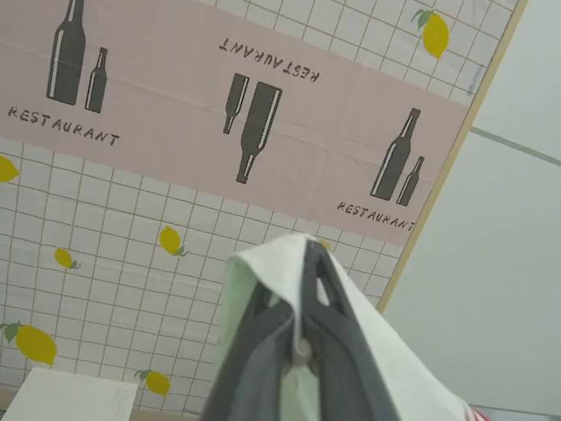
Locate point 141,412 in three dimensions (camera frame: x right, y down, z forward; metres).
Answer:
(-0.320, 0.462, 0.893)

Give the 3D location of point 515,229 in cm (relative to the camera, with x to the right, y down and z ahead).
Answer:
(64.0, 5.0, 108.6)

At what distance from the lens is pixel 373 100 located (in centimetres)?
73.6

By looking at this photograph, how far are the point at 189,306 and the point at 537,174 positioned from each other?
93.0 cm

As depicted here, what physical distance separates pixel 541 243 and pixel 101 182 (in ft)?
3.728

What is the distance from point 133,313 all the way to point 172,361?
0.478ft

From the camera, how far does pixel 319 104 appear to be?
722mm

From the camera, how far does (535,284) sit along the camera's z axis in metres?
1.166

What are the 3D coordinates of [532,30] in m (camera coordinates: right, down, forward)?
(0.568, -0.408, 0.903)

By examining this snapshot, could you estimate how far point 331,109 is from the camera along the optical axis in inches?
28.66

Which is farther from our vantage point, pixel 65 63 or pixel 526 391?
pixel 526 391

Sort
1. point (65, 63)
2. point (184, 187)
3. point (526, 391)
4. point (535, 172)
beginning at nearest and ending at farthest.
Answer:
point (65, 63), point (184, 187), point (535, 172), point (526, 391)

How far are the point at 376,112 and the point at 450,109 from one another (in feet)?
0.482

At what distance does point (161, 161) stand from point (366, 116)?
1.237 ft

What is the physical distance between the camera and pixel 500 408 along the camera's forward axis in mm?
1338

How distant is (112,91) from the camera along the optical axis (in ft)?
2.157

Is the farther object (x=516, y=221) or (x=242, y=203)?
(x=516, y=221)

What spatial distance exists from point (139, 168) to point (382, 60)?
467 mm

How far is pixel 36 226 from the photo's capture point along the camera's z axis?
2.345 ft

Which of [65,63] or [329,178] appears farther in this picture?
[329,178]

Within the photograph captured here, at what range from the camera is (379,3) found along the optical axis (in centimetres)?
68.1

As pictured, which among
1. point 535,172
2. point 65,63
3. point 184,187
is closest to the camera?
point 65,63

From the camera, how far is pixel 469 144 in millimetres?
979
